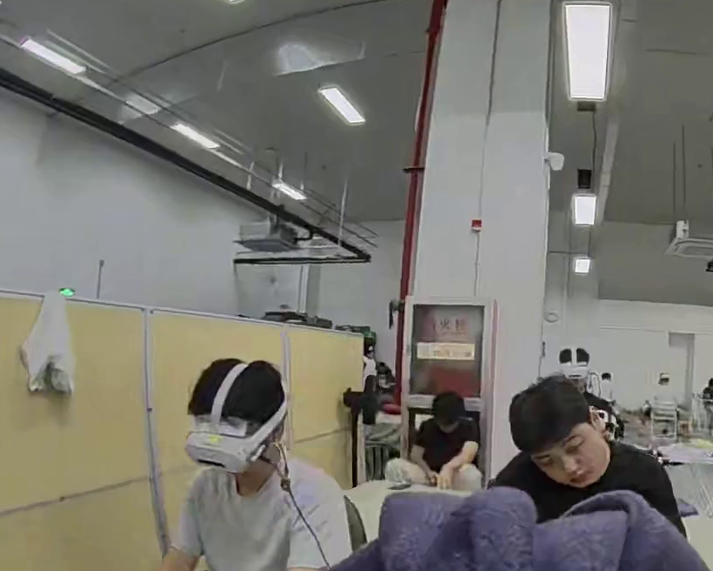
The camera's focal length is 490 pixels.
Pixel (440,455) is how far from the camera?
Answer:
321.6 centimetres.
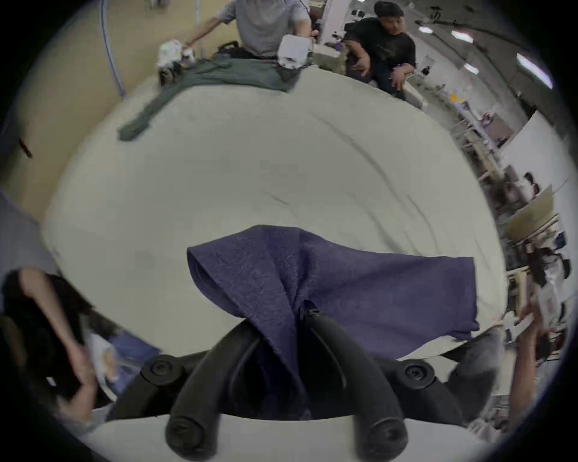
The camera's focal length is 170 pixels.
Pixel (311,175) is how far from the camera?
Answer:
33.1 centimetres.
